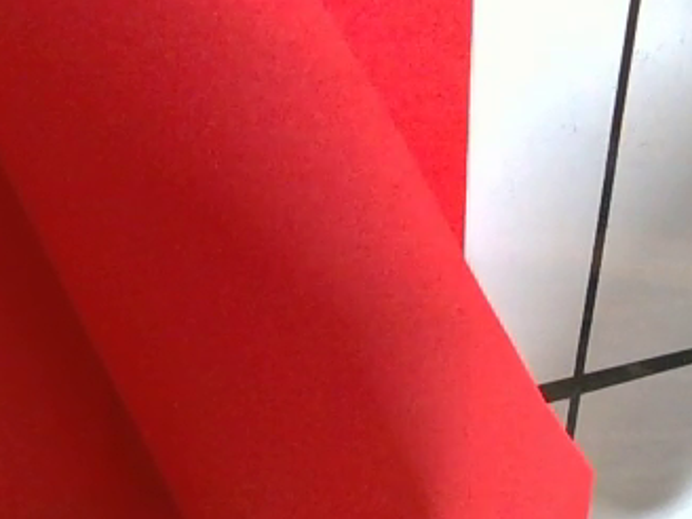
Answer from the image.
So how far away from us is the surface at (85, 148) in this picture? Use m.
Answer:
0.068 m
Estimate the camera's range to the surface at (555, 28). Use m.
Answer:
0.134 m
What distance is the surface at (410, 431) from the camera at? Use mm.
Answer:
84 mm
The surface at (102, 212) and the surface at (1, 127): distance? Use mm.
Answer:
10 mm
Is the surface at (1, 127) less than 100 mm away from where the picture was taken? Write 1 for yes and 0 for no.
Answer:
1
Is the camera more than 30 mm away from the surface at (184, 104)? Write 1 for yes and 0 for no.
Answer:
1
